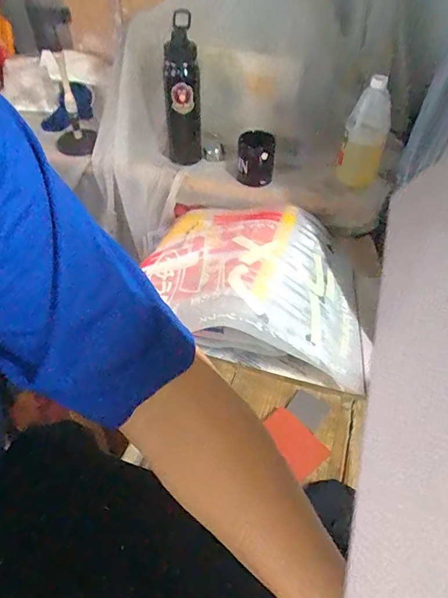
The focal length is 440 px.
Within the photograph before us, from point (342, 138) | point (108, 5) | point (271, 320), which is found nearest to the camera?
point (271, 320)

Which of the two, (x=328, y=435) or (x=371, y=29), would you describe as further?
(x=371, y=29)

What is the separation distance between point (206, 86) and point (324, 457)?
91.5cm

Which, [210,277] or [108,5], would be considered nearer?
[210,277]

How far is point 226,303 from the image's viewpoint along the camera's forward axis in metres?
0.723

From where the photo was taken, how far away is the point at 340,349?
0.800 meters

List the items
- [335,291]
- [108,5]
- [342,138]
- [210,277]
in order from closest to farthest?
[210,277] < [335,291] < [342,138] < [108,5]

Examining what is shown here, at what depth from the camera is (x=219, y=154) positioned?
112.4 cm

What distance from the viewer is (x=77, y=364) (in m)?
0.273

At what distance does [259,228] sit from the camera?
0.894 metres

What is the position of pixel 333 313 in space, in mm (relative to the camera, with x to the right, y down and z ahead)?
(214, 29, 862)

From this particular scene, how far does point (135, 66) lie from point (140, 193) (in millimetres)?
287

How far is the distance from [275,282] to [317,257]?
0.547 ft

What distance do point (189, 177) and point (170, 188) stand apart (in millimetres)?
57

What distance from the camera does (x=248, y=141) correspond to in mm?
1042

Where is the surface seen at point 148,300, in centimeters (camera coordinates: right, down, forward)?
(-5.2, 0.1, 30.4)

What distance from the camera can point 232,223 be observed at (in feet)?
3.124

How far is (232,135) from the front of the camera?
42.58 inches

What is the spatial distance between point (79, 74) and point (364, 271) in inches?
36.44

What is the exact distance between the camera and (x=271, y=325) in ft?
2.363

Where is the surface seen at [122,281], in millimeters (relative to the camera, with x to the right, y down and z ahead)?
(-67, -11, 289)

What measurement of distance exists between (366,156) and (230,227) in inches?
14.35

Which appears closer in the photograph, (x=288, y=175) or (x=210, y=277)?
(x=210, y=277)
